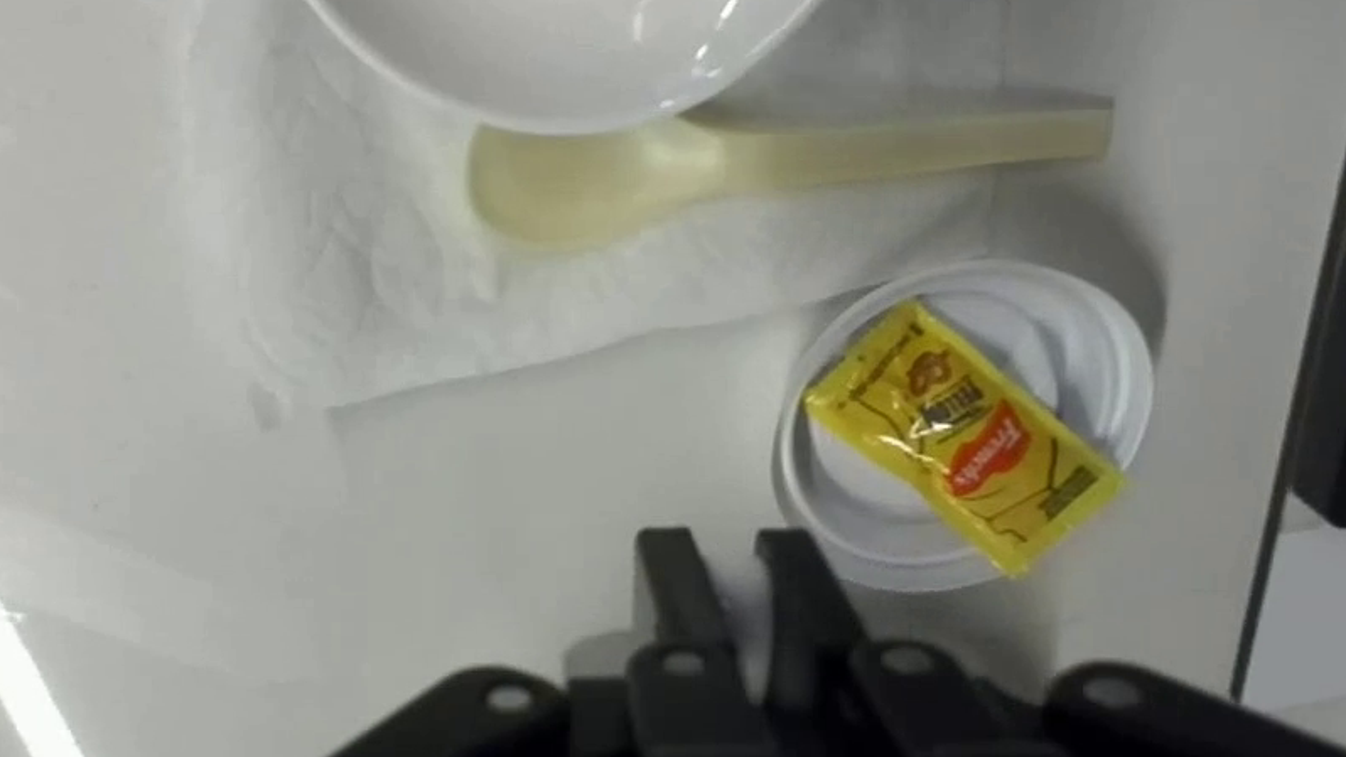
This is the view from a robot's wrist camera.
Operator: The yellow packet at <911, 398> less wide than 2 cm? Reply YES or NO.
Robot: NO
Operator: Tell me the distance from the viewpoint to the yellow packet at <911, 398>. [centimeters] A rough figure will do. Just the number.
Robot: 30
